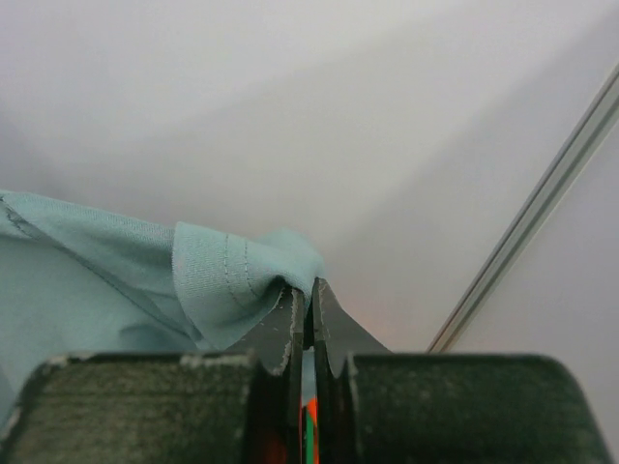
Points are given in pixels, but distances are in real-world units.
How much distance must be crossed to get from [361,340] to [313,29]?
529 millimetres

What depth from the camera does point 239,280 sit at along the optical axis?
134 mm

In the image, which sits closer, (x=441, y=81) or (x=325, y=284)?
(x=325, y=284)

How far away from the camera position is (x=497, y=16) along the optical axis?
0.491 m

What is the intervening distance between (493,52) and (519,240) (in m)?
0.304

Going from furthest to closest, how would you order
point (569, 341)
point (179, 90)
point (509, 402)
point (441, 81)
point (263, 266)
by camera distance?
1. point (569, 341)
2. point (179, 90)
3. point (441, 81)
4. point (263, 266)
5. point (509, 402)

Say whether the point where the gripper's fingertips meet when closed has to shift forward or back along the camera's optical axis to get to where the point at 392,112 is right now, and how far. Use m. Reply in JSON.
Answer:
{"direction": "forward", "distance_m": 0.416}

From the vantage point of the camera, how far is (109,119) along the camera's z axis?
60.9 centimetres

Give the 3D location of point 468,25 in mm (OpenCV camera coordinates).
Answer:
(207, -280, 499)

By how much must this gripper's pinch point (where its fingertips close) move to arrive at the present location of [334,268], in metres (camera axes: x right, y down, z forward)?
(0.042, 0.043, 0.587)

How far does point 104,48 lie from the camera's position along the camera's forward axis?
0.553 meters

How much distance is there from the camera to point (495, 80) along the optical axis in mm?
530

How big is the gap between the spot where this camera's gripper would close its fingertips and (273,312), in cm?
4.4

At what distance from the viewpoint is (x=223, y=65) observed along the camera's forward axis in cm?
55.0

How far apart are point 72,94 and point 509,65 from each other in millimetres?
657

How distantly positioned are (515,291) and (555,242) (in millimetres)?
111

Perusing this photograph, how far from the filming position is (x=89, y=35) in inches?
21.49

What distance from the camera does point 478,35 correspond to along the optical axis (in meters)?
0.503

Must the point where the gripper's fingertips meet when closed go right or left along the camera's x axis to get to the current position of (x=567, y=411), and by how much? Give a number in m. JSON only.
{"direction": "right", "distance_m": 0.023}

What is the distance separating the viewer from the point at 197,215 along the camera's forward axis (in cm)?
69.6

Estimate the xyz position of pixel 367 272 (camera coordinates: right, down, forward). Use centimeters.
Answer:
(10.4, 7.0, 73.3)

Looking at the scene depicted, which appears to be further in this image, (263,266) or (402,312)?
(402,312)

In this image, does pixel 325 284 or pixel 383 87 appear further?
pixel 383 87

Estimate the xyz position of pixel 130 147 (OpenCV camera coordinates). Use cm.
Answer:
(-30.8, -14.9, 63.3)

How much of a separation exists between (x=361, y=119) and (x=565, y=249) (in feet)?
1.260

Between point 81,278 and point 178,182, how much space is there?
1.657ft

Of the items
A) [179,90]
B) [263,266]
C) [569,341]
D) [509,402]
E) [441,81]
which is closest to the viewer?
[509,402]
